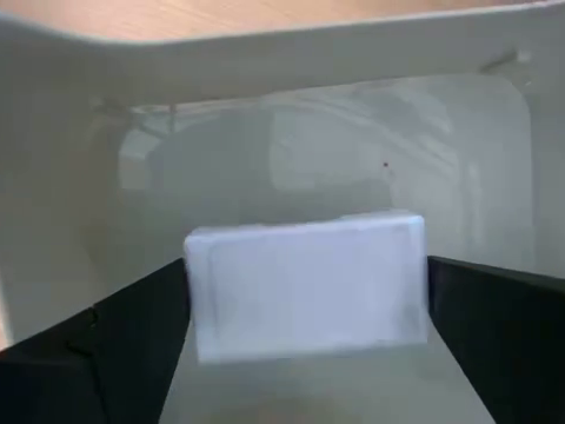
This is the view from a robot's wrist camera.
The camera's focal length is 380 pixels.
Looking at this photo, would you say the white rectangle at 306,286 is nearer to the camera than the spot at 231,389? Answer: yes
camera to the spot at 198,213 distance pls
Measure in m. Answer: That's 0.148m.
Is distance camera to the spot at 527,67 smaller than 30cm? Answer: yes
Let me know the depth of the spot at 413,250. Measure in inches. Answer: Its depth is about 4.0in.
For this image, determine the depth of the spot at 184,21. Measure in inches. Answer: The spot at 184,21 sits about 5.5in away.
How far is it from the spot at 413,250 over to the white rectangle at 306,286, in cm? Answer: I get 3.0cm.
